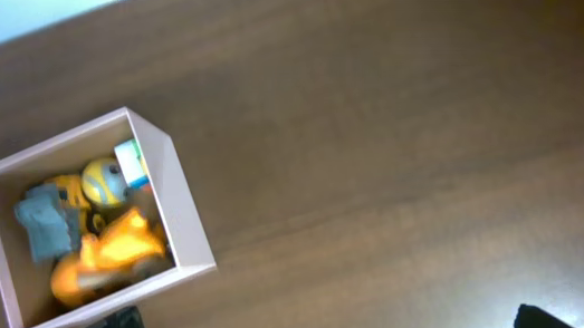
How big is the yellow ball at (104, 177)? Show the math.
Physical size ~ 5.8 cm
Opposite edges: (104, 158), (104, 206)
Size in pixels = 206 - 158 = 48 px
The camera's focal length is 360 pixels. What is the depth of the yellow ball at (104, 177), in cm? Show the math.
Depth = focal length * physical size / size in pixels = 360 * 5.8 / 48 = 43.5 cm
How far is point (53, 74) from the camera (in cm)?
52.9
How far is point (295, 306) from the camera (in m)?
0.443
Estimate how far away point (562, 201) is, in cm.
43.6
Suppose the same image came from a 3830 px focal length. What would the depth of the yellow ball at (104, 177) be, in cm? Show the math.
Depth = focal length * physical size / size in pixels = 3830 * 5.8 / 48 = 462.8 cm
